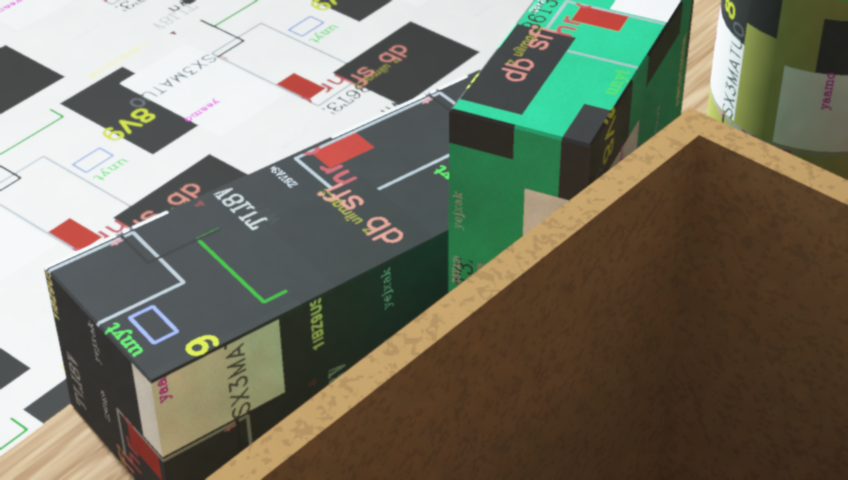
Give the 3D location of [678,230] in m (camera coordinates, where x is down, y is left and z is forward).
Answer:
(-0.003, -0.071, 0.467)

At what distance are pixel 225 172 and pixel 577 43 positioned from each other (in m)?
1.54

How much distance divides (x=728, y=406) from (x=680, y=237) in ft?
0.20

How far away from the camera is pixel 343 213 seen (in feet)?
1.93

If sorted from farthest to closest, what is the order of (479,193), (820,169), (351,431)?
(479,193)
(820,169)
(351,431)

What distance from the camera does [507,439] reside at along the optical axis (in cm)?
44.1

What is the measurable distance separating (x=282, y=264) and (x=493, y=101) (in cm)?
13.5

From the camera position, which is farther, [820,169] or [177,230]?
[177,230]

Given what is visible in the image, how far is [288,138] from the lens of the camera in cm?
204.7

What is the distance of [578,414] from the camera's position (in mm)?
470

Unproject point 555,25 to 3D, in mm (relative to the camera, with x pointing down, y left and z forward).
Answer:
(-63, -38, 488)

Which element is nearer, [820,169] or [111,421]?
[820,169]

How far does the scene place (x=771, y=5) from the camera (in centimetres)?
56.1

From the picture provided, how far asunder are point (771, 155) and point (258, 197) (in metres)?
0.21

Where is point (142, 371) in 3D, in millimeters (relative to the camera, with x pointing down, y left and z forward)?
(42, 89, 528)

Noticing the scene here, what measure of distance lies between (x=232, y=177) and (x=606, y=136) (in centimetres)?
155.8

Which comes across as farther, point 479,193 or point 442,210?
point 442,210

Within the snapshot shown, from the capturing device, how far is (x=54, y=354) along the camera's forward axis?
175.8 centimetres

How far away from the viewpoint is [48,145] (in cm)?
203.9

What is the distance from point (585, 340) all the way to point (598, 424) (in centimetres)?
4.2

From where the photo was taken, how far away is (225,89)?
2.13 meters

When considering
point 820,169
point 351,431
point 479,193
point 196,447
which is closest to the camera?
point 351,431

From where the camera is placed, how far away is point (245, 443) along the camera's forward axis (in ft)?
1.87
